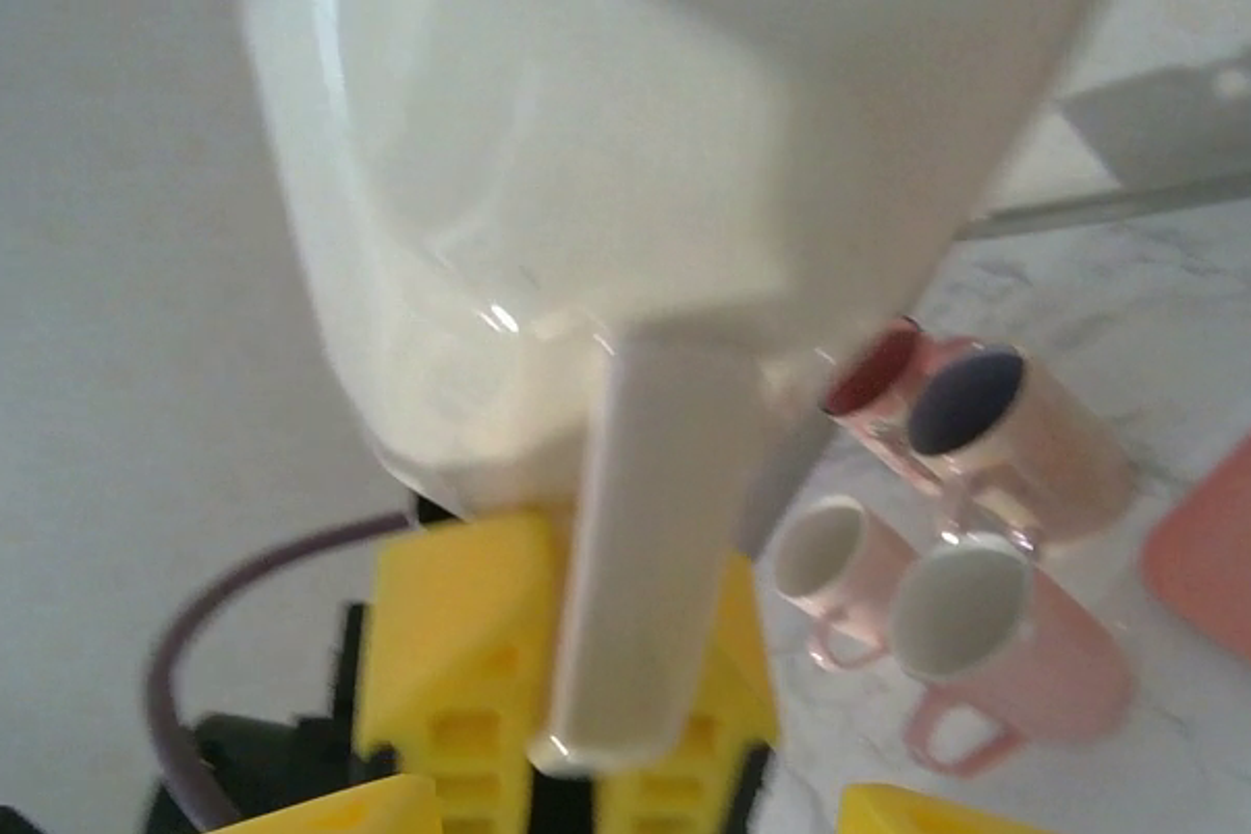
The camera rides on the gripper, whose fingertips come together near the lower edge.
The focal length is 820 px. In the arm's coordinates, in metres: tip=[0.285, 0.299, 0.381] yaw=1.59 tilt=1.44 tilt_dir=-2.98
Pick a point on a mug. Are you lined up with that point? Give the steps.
Mug: at (592, 210)
Where the gripper would land if lowered straight down: below the image
Error right in the image: about 0.043 m
Error up in the image: about 0.018 m
Image right, in the arm's axes = (cos(yaw), sin(yaw)) = (cos(1.59), sin(1.59)) = (-0.019, 1.000)
Image up, in the arm's axes = (-sin(yaw), cos(yaw)) = (-1.000, -0.019)
Move = error right * image right + error up * image up = 0.043 * (-0.019, 1.000) + 0.018 * (-1.000, -0.019) = (-0.019, 0.043) m
Goal = tip + move = (0.285, 0.299) + (-0.019, 0.043) = (0.266, 0.342) m
Distance to move = sqrt((-0.019)^2 + 0.043^2) = 0.047 m
Lined up (within 0.02 m)? 0.047 >= 0.02, so no
